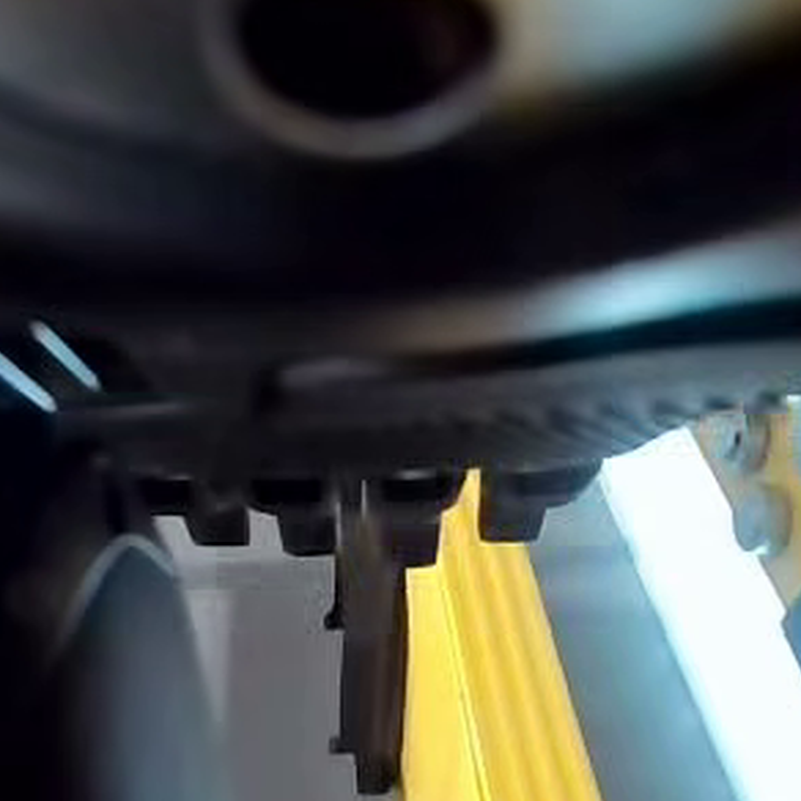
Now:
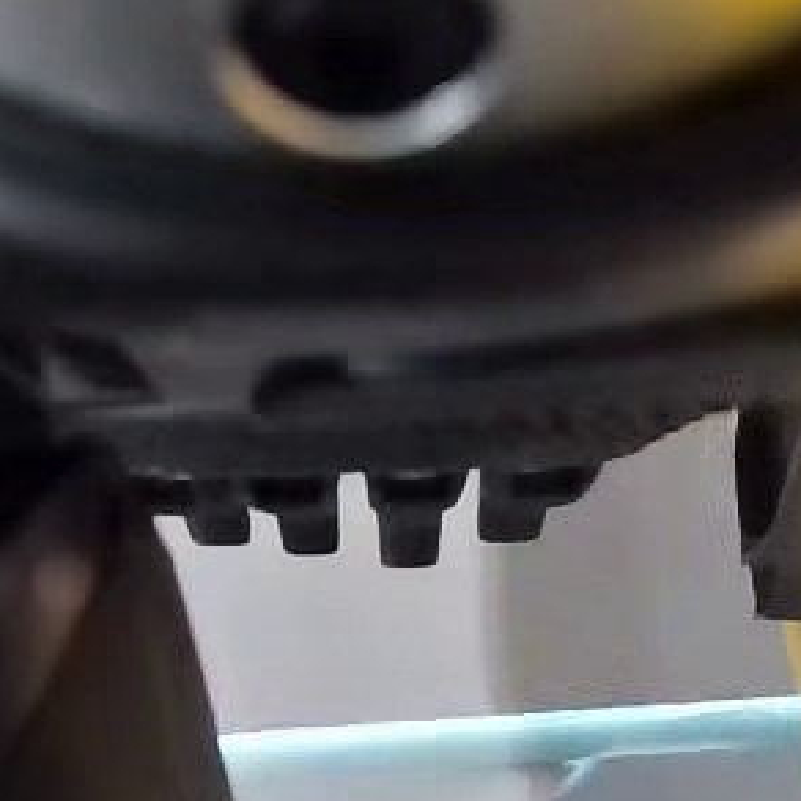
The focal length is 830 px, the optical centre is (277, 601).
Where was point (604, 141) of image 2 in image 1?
on the gripper
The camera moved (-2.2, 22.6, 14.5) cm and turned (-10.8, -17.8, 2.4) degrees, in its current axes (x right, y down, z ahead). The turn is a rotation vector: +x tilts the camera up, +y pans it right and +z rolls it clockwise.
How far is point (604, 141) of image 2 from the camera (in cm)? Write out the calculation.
Match in image 1: it moves with the camera, so can't triangulate
Depth by eye ≈ 4.2 cm
